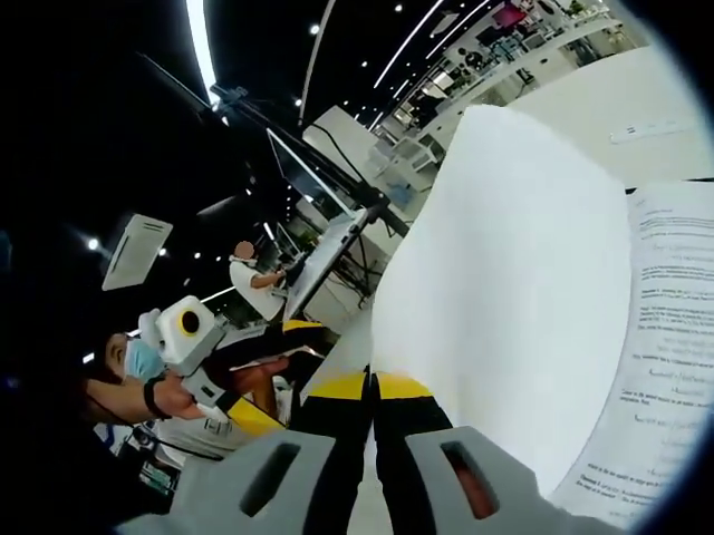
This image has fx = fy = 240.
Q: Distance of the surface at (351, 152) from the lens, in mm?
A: Maybe 3969 mm.
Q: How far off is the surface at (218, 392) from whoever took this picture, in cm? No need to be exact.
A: Its depth is about 15 cm.
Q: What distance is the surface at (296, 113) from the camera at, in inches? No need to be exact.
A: Around 133 in.
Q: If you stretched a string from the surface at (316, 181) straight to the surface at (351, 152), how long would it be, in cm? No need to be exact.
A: Approximately 414 cm.
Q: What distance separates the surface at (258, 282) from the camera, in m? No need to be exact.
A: Roughly 2.05 m from the viewpoint.
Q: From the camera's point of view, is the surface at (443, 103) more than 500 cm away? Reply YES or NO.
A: NO
